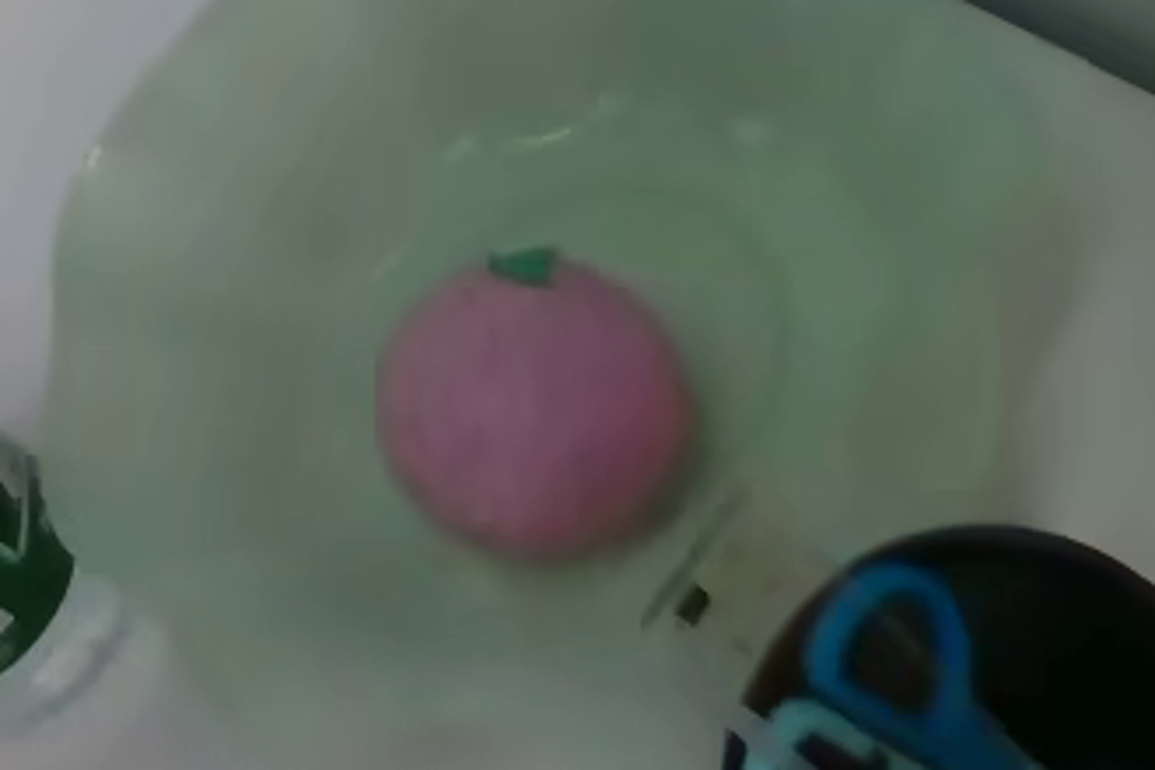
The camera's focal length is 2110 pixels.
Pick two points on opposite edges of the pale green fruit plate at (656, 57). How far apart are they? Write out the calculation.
Physical span ≈ 21.3 cm
Edges: (51, 478), (993, 63)
Span in pixels = √((993 - 51)² + (478 - 63)²) = 1029 px
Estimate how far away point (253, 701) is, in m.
0.414
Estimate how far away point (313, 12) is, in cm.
48.8
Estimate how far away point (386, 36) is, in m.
0.496
